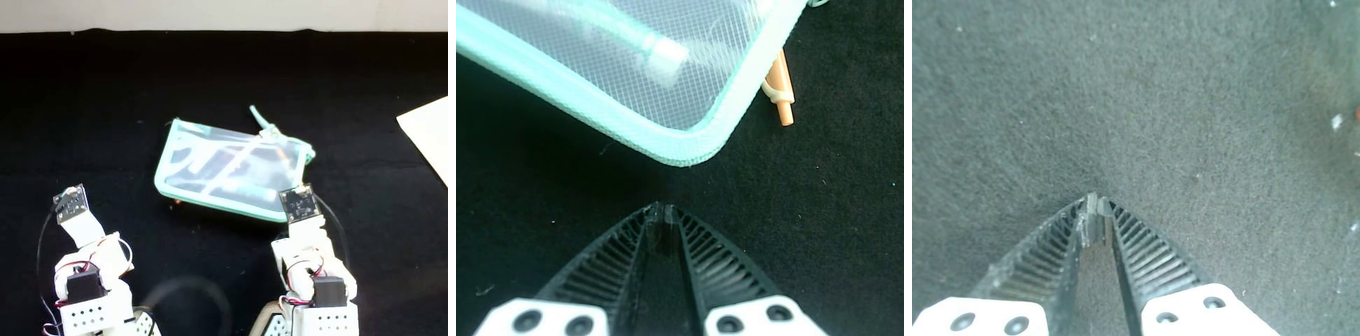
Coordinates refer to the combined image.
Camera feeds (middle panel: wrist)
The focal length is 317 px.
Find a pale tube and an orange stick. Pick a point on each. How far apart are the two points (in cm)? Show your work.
Pale tube: pixel (639, 41), depth: about 16.3 cm
Orange stick: pixel (783, 94), depth: about 16.1 cm
Difference across the image: about 7.8 cm
Depth difference = 16.3 - 16.1 = 0.2 cm
Straight-line distance = sqrt(difference across the image^2 + depth difference^2) = sqrt(7.8^2 + 0.2^2) = 7.8 cm
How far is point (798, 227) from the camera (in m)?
0.164
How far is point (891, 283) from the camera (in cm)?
16.6
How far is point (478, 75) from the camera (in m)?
0.158
